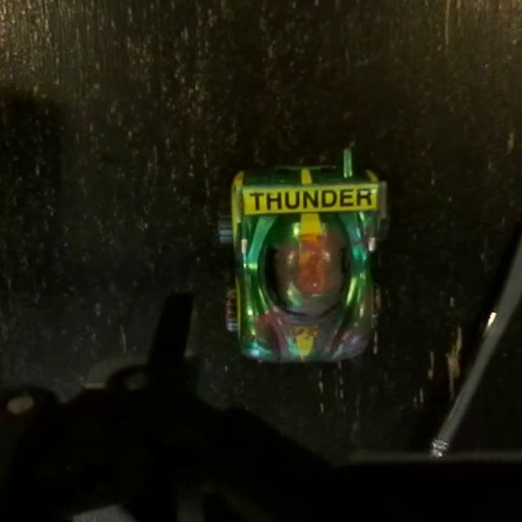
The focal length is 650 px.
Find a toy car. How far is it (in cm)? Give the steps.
Location: (305, 225)
Edge pixels: (235, 258), (372, 254)
Size in pixels = sqrt((372 - 235)^2 + (258 - 254)^2) = 137 px
True size ≈ 5.0 cm
Depth = focal length * true size / size in pixels = 650 * 5.0 / 137 = 23.7 cm
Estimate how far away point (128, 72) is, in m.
0.251
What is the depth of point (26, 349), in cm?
27.1
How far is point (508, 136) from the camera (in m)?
0.265
